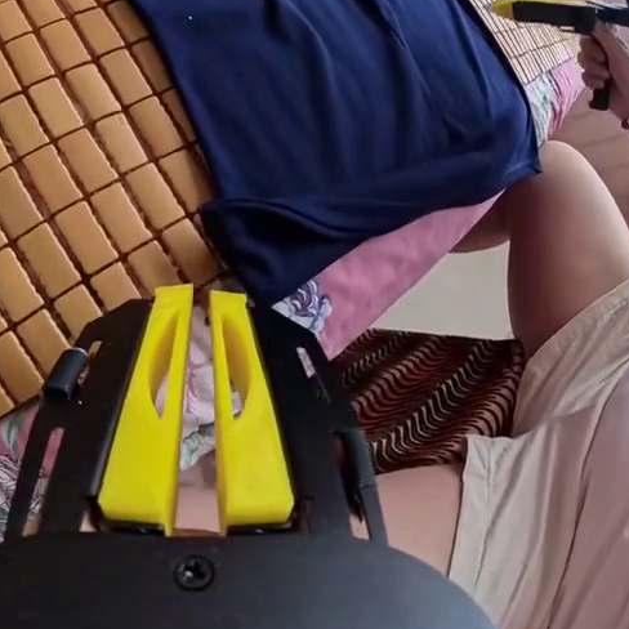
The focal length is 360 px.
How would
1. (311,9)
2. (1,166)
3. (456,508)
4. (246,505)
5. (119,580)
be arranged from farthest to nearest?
1. (456,508)
2. (311,9)
3. (1,166)
4. (246,505)
5. (119,580)

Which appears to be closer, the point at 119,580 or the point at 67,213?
the point at 119,580

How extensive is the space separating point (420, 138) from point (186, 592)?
0.349 meters

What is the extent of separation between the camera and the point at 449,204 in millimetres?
348

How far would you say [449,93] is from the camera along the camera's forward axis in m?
0.329

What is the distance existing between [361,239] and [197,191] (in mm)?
135

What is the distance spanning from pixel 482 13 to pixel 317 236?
45.7 cm

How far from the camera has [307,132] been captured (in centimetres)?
25.0

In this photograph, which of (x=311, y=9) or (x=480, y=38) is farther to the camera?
(x=480, y=38)

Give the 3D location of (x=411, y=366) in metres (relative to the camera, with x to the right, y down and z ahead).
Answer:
(0.162, 0.085, 0.598)

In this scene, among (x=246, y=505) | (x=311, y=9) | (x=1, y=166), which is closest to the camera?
(x=246, y=505)

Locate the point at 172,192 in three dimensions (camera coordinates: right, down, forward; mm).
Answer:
(-89, -78, 210)

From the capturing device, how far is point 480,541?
288mm

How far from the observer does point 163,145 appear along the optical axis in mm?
203

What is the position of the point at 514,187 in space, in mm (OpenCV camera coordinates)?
(327, -187, 523)

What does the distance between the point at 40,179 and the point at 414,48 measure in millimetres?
356

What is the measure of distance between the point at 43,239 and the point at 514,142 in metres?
0.510

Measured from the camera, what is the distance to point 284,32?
0.232 metres

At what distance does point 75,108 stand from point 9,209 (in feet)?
0.256

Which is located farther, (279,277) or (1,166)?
(279,277)

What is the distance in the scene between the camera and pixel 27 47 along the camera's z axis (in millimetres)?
143

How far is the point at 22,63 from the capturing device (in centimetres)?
14.3

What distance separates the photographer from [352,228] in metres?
0.279
